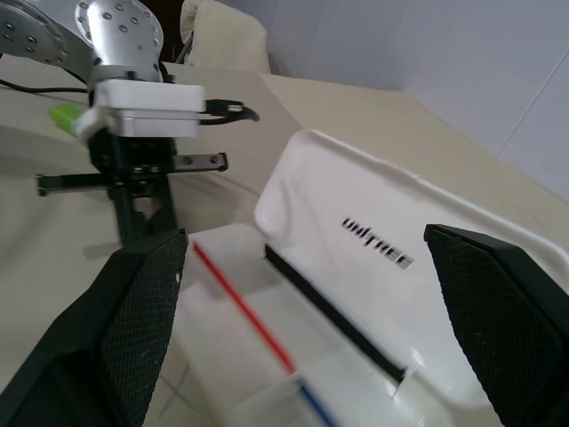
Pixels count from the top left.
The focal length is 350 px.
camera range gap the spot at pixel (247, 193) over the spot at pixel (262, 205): 2.5 inches
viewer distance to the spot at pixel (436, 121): 32.6 inches
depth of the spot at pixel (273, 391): 8.2 inches
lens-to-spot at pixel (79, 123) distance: 8.9 inches
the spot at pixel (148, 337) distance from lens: 2.8 inches
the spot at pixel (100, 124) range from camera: 8.4 inches
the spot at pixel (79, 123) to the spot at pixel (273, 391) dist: 8.2 inches
